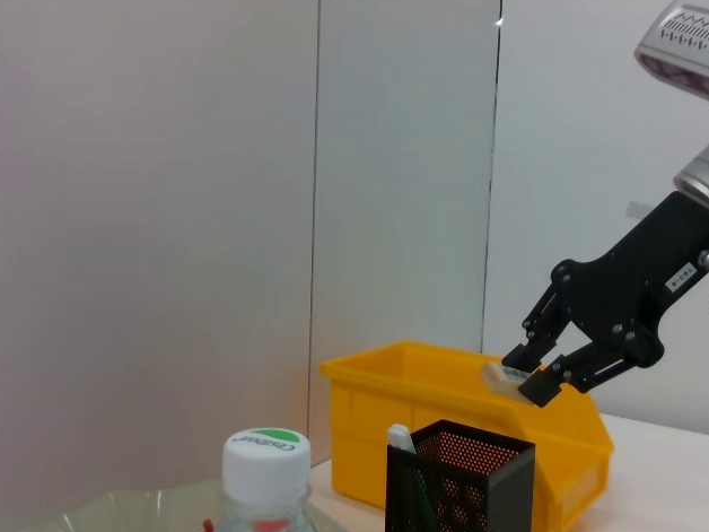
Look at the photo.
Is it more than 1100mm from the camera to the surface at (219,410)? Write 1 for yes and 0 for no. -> 0
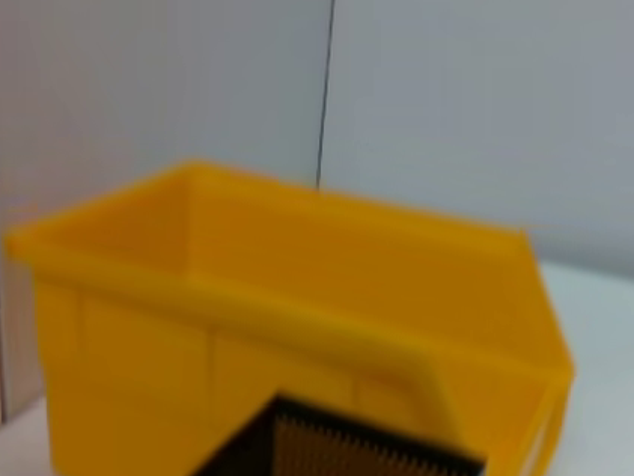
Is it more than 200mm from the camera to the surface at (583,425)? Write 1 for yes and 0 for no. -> 1
